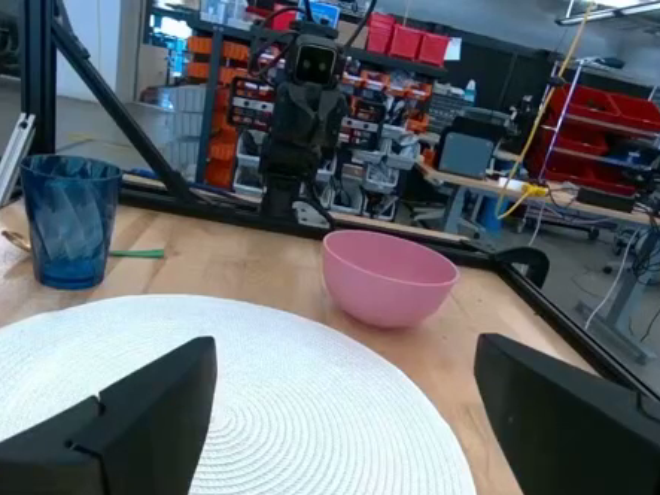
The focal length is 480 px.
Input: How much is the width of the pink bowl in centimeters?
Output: about 12.7 centimeters
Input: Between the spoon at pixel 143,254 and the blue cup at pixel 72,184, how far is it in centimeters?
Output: about 16.0 centimeters
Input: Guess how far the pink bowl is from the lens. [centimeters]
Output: about 46.3 centimeters
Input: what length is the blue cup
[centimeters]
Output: about 13.4 centimeters
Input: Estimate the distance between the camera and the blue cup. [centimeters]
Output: about 42.5 centimeters
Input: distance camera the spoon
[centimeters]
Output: about 57.4 centimeters
